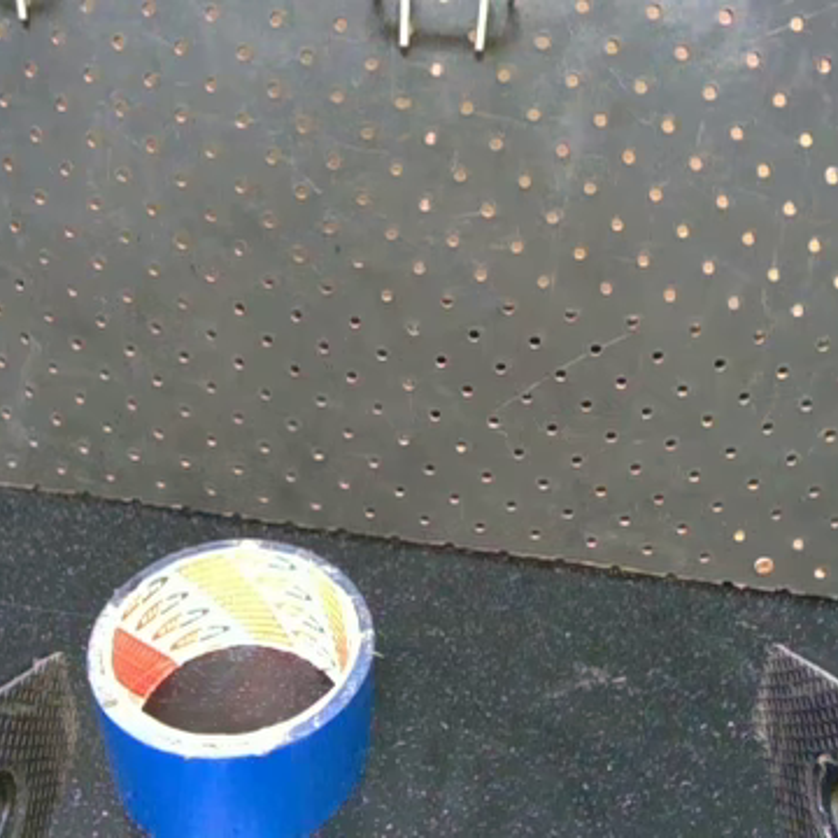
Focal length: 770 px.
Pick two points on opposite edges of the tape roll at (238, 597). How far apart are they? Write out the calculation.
Real size: about 8.4 cm
Opposite edges: (92, 690), (371, 686)
Size in the image = sqrt((371 - 92)^2 + (690 - 686)^2) = 279 px
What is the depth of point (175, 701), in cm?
28.2
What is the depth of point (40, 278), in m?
0.343
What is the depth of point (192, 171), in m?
0.315
